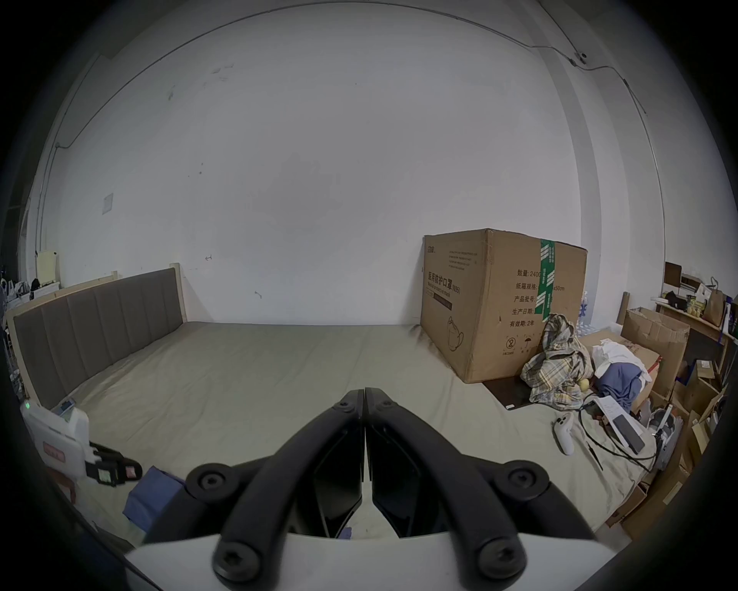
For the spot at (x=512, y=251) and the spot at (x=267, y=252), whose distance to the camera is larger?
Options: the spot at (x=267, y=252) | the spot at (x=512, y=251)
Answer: the spot at (x=267, y=252)
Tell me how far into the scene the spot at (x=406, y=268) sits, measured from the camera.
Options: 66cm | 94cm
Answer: 94cm
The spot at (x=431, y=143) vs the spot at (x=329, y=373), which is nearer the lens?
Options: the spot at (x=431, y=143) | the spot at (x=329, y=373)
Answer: the spot at (x=329, y=373)
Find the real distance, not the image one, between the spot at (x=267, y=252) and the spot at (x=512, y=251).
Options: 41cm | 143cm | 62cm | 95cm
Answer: 95cm
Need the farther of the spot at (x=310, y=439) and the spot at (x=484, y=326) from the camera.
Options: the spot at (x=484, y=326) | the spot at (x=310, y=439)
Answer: the spot at (x=484, y=326)
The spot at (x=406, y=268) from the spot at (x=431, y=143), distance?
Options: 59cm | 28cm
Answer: 59cm
